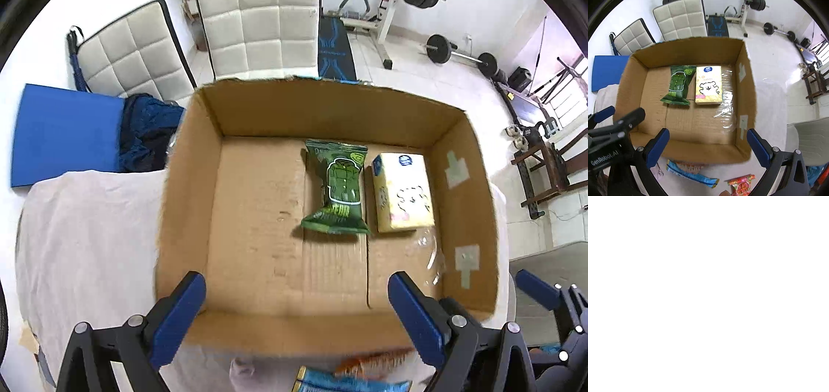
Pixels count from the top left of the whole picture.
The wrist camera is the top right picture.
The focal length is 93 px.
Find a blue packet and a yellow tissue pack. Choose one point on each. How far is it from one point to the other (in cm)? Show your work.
Blue packet: at (691, 176), depth: about 19.6 cm
Yellow tissue pack: at (708, 86), depth: about 19.4 cm
Offset across the image: about 24.9 cm
Depth offset = 19.6 - 19.4 = 0.2 cm
Total distance = sqrt(offset across the image^2 + depth offset^2) = sqrt(24.9^2 + 0.2^2) = 24.9 cm
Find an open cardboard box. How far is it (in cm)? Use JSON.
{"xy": [637, 84], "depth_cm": 23.5}
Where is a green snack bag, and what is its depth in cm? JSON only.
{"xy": [678, 86], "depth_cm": 20.7}
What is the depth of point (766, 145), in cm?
6.7
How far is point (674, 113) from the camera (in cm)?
23.5
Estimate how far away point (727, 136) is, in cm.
21.7
